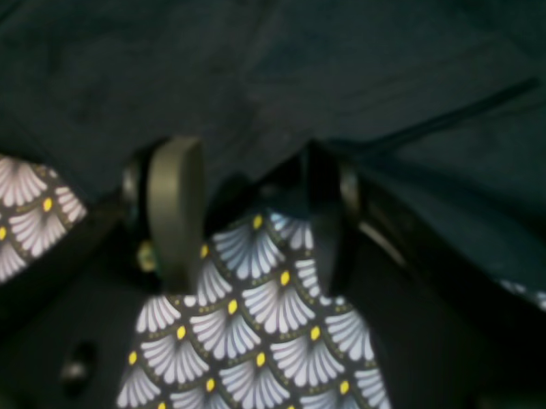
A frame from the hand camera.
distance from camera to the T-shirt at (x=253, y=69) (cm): 14.0
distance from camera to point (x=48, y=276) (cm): 6.1
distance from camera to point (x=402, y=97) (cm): 13.6
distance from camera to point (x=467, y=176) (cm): 13.4
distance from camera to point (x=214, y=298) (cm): 17.0
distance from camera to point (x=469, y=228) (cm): 14.3
